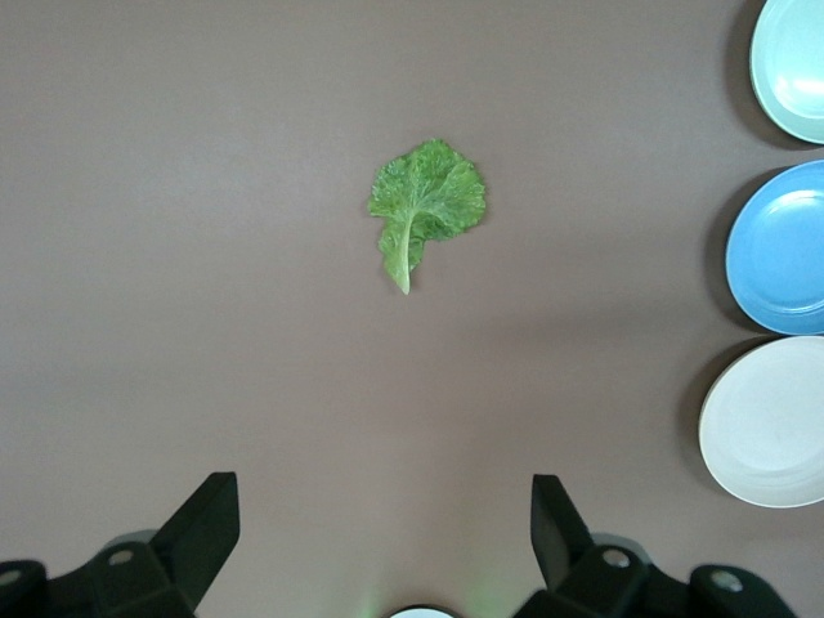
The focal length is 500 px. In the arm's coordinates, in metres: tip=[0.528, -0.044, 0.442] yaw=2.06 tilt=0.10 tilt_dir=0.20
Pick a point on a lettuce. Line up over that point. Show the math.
Lettuce: at (428, 192)
Spot straight below the gripper: (417, 299)
Offset right in the image ≈ 0.015 m
Offset up in the image ≈ 0.124 m
Image right, in the arm's axes = (cos(yaw), sin(yaw)) = (cos(2.06), sin(2.06)) = (-0.470, 0.883)
Image up, in the arm's axes = (-sin(yaw), cos(yaw)) = (-0.883, -0.470)
Move = offset right × image right + offset up × image up = 0.015 × (-0.470, 0.883) + 0.124 × (-0.883, -0.470) = (-0.117, -0.045) m
Target = tip + move = (0.528, -0.044) + (-0.117, -0.045) = (0.411, -0.089) m
Length of the move = √((-0.117)² + (-0.045)²) = 0.125 m
Lined up before moving (within 0.02 m)? 0.125 ≥ 0.02, so no
